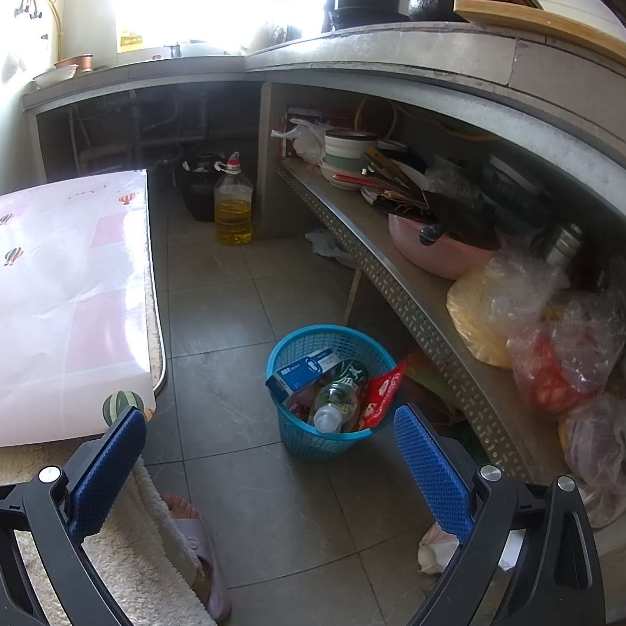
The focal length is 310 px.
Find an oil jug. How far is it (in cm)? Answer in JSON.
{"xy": [233, 205], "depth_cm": 112.3}
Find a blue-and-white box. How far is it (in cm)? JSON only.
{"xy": [303, 371], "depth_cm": 52.0}
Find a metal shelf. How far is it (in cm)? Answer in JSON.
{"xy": [409, 290], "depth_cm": 48.0}
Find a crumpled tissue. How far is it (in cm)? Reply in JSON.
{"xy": [434, 547], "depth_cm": 43.1}
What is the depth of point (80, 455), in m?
0.07
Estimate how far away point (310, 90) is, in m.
0.84
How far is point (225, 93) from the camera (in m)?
1.16
